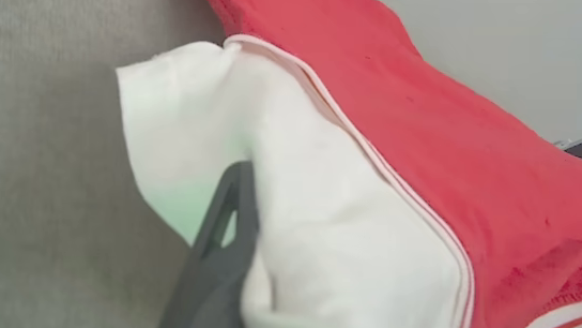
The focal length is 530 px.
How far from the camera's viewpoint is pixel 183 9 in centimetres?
28.4

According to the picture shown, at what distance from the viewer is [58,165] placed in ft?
0.639

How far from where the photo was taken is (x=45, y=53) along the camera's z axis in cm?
21.0

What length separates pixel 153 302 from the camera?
0.668ft

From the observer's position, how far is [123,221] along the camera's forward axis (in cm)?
20.6

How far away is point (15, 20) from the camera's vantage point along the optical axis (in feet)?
0.674

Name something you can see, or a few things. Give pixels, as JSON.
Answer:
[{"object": "white sleeve", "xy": [333, 254]}]

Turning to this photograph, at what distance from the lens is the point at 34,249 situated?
0.179 m

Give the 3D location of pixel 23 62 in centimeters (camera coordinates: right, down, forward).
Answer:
(-10.7, -4.0, 20.1)

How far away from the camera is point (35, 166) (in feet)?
0.620

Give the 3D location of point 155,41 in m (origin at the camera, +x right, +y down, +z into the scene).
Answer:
(-0.068, -0.061, 0.256)
